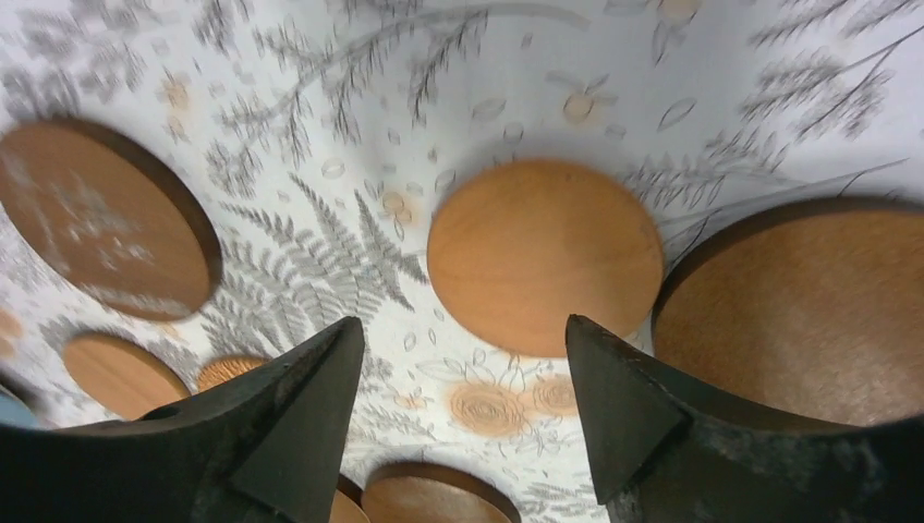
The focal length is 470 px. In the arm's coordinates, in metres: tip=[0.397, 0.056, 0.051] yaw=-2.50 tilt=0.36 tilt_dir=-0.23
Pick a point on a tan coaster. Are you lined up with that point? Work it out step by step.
Tan coaster: at (544, 250)
Going straight down, the gripper lands at: (490, 253)
Error right in the picture ≈ 0.021 m
Error up in the picture ≈ 0.004 m
Picture right, in the arm's axes = (cos(yaw), sin(yaw)) = (cos(-2.50), sin(-2.50)) = (-0.801, -0.598)
Picture up, in the arm's axes = (-sin(yaw), cos(yaw)) = (0.598, -0.801)
Move = error right × picture right + error up × picture up = 0.021 × (-0.801, -0.598) + 0.004 × (0.598, -0.801) = (-0.014, -0.016) m
Target = tip + move = (0.397, 0.056) + (-0.014, -0.016) = (0.383, 0.040) m
Distance to move = √((-0.014)² + (-0.016)²) = 0.021 m
Lined up (within 0.02 m)? 0.021 ≥ 0.02, so no
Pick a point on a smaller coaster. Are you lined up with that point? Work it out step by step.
Smaller coaster: at (117, 371)
Going straight down, the gripper lands at: (490, 253)
Error right in the picture ≈ -0.243 m
Error up in the picture ≈ -0.124 m
Picture right, in the arm's axes = (cos(yaw), sin(yaw)) = (cos(-2.50), sin(-2.50)) = (-0.801, -0.598)
Picture up, in the arm's axes = (-sin(yaw), cos(yaw)) = (0.598, -0.801)
Move = error right × picture right + error up × picture up = -0.243 × (-0.801, -0.598) + (-0.124) × (0.598, -0.801) = (0.120, 0.245) m
Target = tip + move = (0.397, 0.056) + (0.120, 0.245) = (0.517, 0.301) m
Distance to move = √(0.120² + 0.245²) = 0.273 m
Lined up (within 0.02 m)? 0.273 ≥ 0.02, so no
